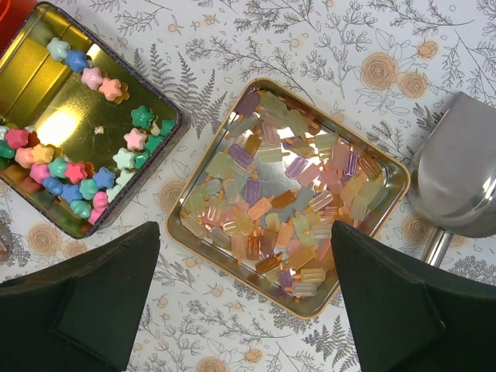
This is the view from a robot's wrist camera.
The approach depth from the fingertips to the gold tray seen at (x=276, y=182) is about 6 in.
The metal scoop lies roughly 12 in from the fingertips.
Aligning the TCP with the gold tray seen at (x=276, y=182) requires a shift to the right.
